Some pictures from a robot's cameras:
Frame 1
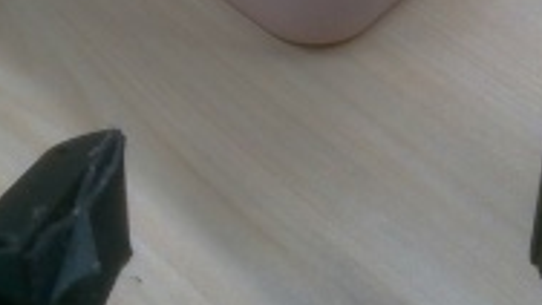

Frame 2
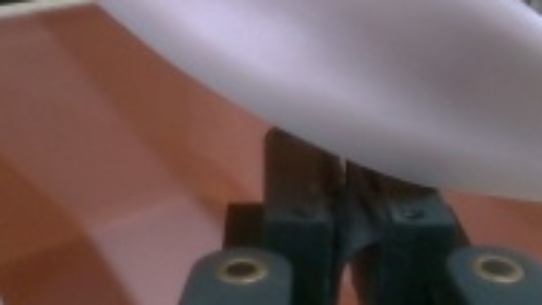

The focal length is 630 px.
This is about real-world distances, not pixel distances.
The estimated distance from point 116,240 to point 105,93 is 3 inches.
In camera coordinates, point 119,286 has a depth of 12 inches.
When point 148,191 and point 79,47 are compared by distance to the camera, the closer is point 79,47.
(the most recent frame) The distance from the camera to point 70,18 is 10 inches.
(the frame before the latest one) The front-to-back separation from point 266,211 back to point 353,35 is 1 inch.
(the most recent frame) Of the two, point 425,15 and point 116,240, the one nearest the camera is point 425,15.
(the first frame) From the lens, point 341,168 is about 6 inches away.
